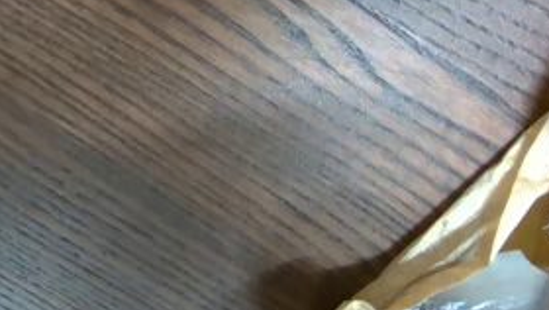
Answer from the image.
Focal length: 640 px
- camera depth of point (142, 138): 184 millimeters
- range to point (385, 108): 191 millimeters
- point (383, 110) z-depth: 190 millimeters
- point (255, 59) observed depth: 183 millimeters
